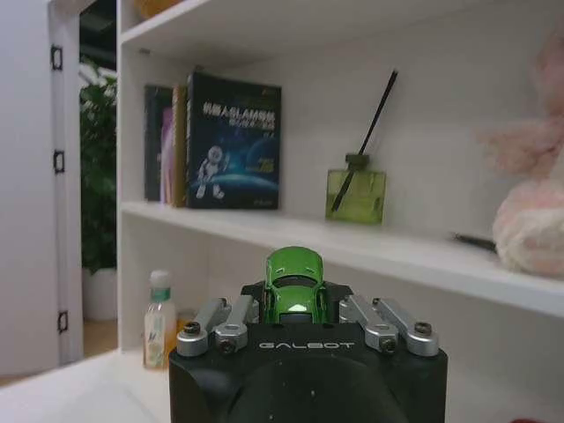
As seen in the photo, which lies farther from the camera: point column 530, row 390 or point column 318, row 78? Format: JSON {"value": "point column 318, row 78"}
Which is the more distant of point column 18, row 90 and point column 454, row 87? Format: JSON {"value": "point column 18, row 90"}
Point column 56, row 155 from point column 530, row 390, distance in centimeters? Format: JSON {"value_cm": 217.9}
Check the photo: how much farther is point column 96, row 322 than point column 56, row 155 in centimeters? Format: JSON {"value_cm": 64.5}
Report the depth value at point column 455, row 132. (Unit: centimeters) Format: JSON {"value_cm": 50.4}
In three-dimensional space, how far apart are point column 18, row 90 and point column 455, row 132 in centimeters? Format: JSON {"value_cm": 208.1}
